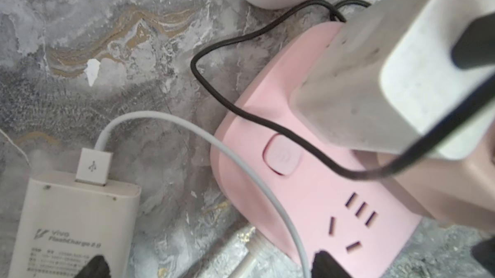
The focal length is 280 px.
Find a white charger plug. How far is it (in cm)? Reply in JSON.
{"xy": [78, 217], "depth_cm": 11.4}
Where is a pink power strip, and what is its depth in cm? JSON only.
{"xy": [351, 220], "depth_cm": 12.5}
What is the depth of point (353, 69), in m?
0.081
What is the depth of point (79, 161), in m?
0.139
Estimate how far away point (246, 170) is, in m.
0.114
